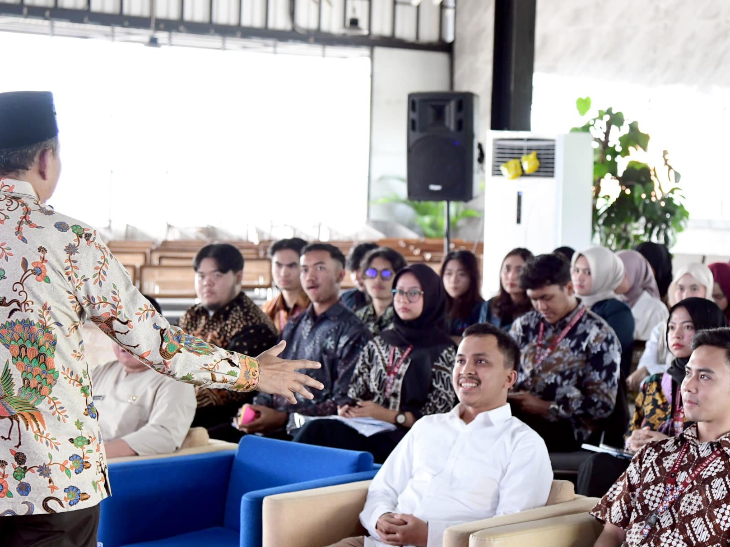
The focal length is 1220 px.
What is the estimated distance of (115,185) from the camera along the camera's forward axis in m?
16.9

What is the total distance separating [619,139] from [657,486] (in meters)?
8.53

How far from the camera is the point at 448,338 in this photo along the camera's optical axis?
511 cm

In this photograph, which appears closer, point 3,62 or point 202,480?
point 202,480

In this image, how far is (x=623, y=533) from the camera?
3265mm

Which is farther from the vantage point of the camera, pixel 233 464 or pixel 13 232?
pixel 233 464

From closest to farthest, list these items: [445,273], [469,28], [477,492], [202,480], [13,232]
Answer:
[13,232] → [477,492] → [202,480] → [445,273] → [469,28]

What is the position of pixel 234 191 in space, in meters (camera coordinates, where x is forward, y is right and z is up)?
(18.07, -1.93, 1.21)

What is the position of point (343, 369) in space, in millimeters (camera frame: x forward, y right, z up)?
(5394, -93, -423)

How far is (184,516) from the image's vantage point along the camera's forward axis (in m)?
4.37

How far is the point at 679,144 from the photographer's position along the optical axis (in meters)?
16.0

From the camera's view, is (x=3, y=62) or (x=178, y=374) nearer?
(x=178, y=374)

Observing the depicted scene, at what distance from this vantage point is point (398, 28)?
18749mm

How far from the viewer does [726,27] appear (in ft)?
50.1

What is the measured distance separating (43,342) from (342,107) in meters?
16.7

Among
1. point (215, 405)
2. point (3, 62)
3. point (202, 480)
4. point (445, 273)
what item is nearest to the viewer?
point (202, 480)

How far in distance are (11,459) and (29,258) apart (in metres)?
0.37

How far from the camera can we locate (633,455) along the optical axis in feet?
14.8

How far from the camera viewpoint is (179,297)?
1020 cm

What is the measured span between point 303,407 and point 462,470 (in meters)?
1.78

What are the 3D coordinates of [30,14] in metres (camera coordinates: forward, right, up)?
(15.82, -4.32, 3.35)

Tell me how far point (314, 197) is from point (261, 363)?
1618 centimetres

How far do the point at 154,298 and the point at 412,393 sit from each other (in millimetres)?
4860
